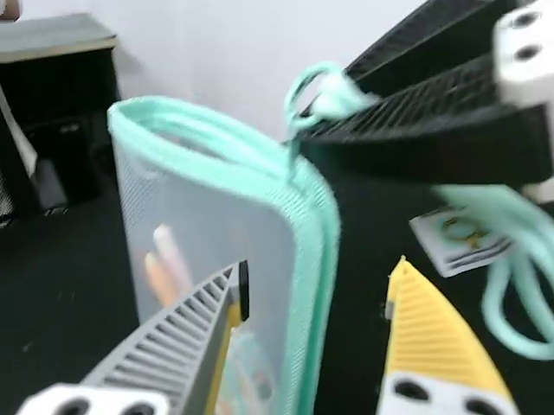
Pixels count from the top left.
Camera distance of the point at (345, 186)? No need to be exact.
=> 20 in
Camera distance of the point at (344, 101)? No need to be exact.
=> 5 in
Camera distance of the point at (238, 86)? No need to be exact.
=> 52 in
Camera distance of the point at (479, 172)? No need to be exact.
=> 3 in
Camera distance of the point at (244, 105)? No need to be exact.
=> 53 in
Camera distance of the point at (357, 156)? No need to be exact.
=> 4 in
